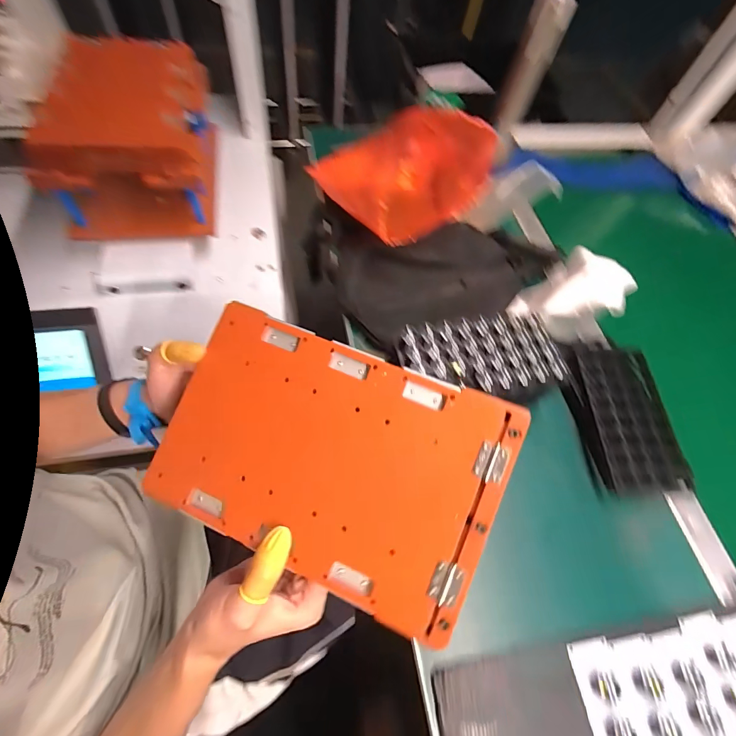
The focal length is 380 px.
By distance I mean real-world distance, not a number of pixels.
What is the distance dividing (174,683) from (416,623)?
19.6cm

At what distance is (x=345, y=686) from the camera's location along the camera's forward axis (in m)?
0.62

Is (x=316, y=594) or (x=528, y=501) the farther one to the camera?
(x=528, y=501)

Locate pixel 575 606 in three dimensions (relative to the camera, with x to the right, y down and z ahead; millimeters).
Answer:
(219, 252, 403)

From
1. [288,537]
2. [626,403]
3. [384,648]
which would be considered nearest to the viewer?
[288,537]

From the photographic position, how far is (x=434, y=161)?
66.4cm

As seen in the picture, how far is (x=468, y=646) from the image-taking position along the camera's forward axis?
38.0 centimetres

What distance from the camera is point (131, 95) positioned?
54.3 centimetres

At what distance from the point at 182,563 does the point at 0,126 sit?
64.4cm

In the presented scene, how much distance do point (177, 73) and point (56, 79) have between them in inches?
6.46

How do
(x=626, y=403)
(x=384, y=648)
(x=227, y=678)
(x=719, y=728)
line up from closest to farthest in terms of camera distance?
(x=719, y=728)
(x=227, y=678)
(x=626, y=403)
(x=384, y=648)

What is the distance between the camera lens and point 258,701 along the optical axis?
457 mm

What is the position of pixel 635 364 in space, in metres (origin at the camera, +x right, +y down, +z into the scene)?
(0.364, -0.005, 0.520)

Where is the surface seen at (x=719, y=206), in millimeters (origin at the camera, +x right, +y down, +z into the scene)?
(701, -321, 759)

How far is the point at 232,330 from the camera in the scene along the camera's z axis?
0.31m

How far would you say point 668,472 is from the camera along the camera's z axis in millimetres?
452

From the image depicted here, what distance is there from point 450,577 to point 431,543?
0.89 inches

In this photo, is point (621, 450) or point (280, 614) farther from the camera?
point (621, 450)

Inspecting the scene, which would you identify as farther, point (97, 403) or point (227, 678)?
point (227, 678)

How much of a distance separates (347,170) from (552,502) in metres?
0.59

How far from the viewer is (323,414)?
28.6 centimetres

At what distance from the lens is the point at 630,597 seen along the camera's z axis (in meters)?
0.42

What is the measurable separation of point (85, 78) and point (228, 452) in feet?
1.96
